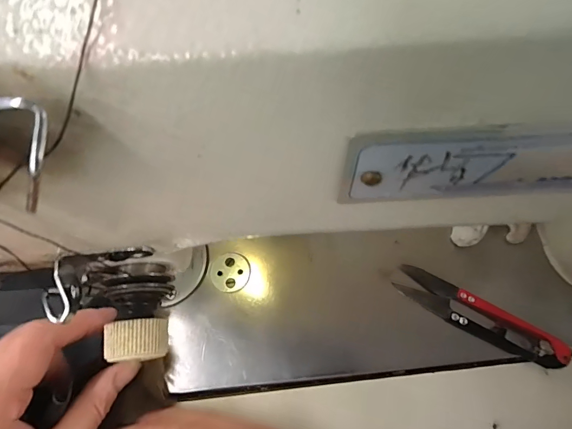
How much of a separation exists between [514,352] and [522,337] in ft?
0.036

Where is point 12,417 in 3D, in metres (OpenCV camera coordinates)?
(-0.120, 0.089, 0.170)

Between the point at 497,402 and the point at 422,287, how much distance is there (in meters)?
0.078

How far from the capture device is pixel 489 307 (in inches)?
9.76

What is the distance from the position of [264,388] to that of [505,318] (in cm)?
15.8

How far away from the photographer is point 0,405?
167mm

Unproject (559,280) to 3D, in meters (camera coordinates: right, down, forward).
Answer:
(0.185, 0.045, 0.264)

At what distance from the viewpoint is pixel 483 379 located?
0.236 m

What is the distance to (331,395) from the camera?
0.773 ft

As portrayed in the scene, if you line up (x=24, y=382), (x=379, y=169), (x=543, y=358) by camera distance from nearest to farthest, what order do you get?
(x=379, y=169) → (x=24, y=382) → (x=543, y=358)

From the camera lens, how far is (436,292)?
0.821ft

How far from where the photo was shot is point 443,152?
71 millimetres

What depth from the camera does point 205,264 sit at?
265 millimetres

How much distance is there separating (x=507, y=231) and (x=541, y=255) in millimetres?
29

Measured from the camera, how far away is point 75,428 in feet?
0.643

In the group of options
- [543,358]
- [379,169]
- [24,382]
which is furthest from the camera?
[543,358]

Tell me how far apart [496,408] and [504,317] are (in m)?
0.054

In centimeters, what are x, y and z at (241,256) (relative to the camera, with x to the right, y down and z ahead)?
(-3.1, 2.9, 26.8)

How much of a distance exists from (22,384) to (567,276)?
0.316 metres

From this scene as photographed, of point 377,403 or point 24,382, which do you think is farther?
point 377,403

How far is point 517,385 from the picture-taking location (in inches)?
9.25

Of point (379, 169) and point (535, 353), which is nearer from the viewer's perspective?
point (379, 169)

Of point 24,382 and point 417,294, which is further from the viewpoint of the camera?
point 417,294
